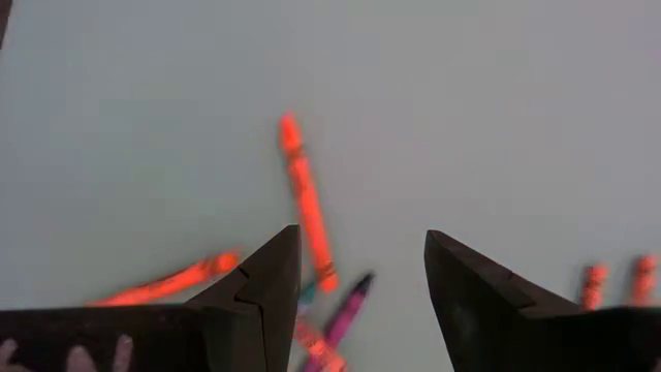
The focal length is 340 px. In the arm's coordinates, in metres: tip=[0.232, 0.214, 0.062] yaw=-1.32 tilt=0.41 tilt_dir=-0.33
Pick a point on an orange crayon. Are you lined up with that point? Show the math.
Orange crayon: at (305, 202)
Where the gripper would land: (327, 221)
Offset right in the image ~ -0.012 m
Offset up in the image ~ 0.010 m
Image right, in the arm's axes = (cos(yaw), sin(yaw)) = (cos(-1.32), sin(-1.32)) = (0.248, -0.969)
Image up, in the arm's axes = (-sin(yaw), cos(yaw)) = (0.969, 0.248)
Move = offset right * image right + offset up * image up = -0.012 * (0.248, -0.969) + 0.010 * (0.969, 0.248) = (0.007, 0.014) m
Target = tip + move = (0.232, 0.214) + (0.007, 0.014) = (0.239, 0.228) m
Distance to move = sqrt(0.007**2 + 0.014**2) = 0.016 m
Lined up (within 0.02 m)? 0.016 < 0.02, so yes
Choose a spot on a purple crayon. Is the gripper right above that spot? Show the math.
Purple crayon: at (346, 310)
Where the gripper would land: (327, 221)
Offset right in the image ~ 0.009 m
Offset up in the image ~ -0.045 m
Image right, in the arm's axes = (cos(yaw), sin(yaw)) = (cos(-1.32), sin(-1.32)) = (0.248, -0.969)
Image up, in the arm's axes = (-sin(yaw), cos(yaw)) = (0.969, 0.248)
Move = offset right * image right + offset up * image up = 0.009 * (0.248, -0.969) + (-0.045) * (0.969, 0.248) = (-0.041, -0.020) m
Target = tip + move = (0.232, 0.214) + (-0.041, -0.020) = (0.191, 0.194) m
Distance to move = sqrt((-0.041)**2 + (-0.020)**2) = 0.046 m
Lined up (within 0.02 m)? 0.046 >= 0.02, so no
